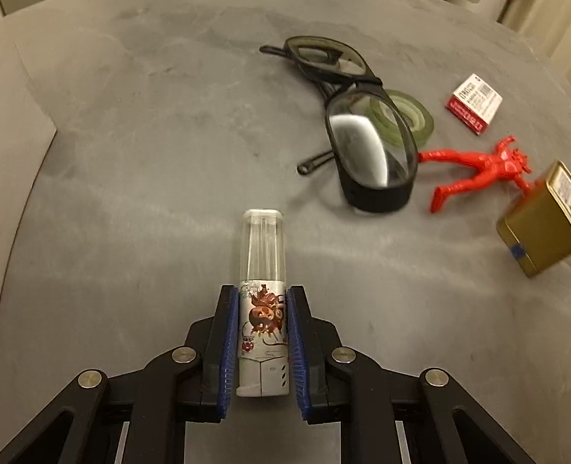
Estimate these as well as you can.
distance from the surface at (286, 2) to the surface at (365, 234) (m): 0.268
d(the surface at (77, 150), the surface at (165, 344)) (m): 0.128
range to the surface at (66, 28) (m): 0.217
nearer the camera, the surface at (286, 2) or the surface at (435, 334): surface at (435, 334)
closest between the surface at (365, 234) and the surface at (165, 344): surface at (165, 344)
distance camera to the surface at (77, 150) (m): 0.153
